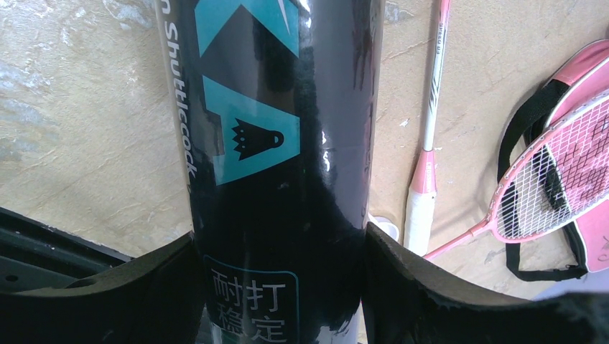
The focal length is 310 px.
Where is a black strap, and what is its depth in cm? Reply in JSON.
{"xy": [525, 125], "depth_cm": 26.6}
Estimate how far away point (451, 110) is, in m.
0.253
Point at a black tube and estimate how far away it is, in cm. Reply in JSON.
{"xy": [273, 60], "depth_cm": 7.9}
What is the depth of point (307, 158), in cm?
9.0
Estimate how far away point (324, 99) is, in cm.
8.6
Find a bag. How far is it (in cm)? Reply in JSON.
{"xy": [580, 79], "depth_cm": 25.2}
